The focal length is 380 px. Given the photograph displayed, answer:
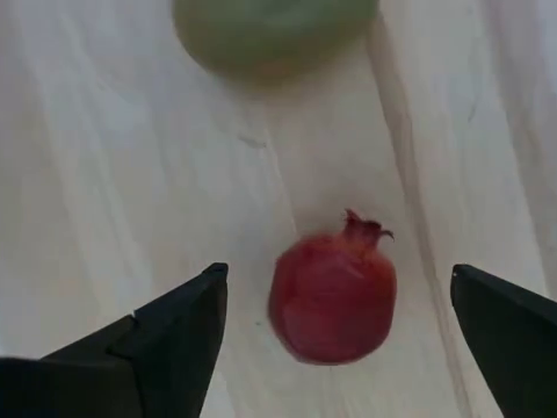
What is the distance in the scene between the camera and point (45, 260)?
0.558 feet

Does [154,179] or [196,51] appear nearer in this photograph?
[196,51]

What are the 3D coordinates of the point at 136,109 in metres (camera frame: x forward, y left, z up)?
(0.164, 0.060, 0.042)

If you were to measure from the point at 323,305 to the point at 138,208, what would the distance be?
92 millimetres

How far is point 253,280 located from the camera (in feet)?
0.52

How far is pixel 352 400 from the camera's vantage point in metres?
0.15

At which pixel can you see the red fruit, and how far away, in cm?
[333,298], 11.8 cm

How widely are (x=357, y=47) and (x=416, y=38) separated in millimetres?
24

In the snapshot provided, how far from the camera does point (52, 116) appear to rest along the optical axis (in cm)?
16.8

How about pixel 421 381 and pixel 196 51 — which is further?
pixel 421 381

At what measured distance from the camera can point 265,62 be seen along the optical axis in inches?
4.84

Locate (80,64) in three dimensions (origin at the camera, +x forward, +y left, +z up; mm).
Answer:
(166, 84, 62)

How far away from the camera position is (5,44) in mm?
170

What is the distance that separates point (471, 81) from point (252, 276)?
0.395 feet

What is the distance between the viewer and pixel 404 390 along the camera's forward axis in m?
0.15

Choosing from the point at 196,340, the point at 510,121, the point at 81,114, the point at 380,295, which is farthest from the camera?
the point at 81,114

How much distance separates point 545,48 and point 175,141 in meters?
0.16

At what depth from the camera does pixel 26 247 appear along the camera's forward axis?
171mm
